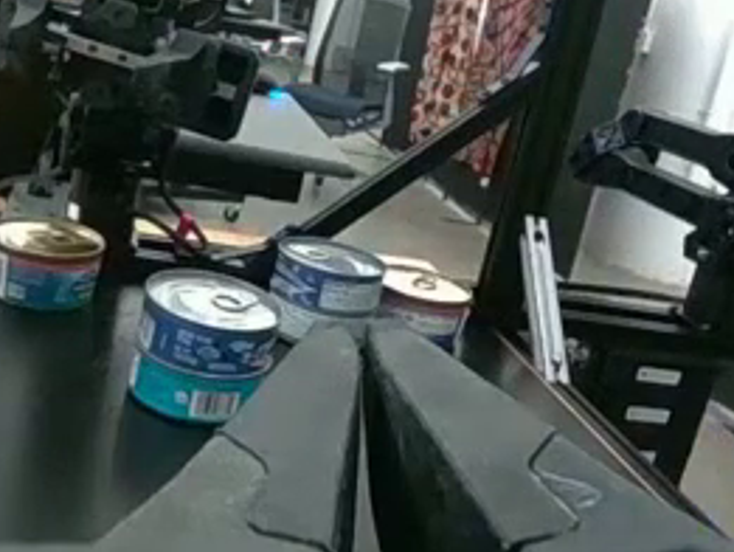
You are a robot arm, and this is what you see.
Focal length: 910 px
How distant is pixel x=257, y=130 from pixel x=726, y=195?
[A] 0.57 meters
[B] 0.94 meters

A

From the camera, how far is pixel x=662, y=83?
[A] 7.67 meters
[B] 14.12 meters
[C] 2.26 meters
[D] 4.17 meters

D

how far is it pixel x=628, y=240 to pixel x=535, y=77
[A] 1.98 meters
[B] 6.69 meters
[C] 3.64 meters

C

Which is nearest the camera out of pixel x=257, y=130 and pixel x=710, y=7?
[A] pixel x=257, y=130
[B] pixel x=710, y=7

A

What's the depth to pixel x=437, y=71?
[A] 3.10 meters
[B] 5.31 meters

B

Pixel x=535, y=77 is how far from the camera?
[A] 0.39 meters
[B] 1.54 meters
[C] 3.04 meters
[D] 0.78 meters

D

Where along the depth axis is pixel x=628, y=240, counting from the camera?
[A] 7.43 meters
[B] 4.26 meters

B

